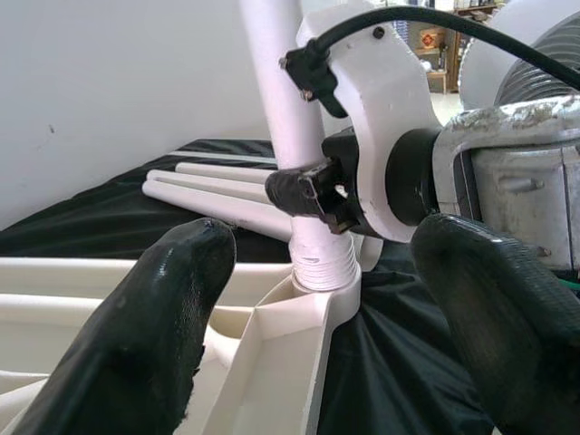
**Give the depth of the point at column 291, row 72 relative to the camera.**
174 millimetres

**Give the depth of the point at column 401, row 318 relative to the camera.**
273 millimetres

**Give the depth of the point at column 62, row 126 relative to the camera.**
609 millimetres

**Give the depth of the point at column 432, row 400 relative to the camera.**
214 millimetres

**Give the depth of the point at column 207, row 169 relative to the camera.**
572 millimetres

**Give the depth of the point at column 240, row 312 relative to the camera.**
251 millimetres

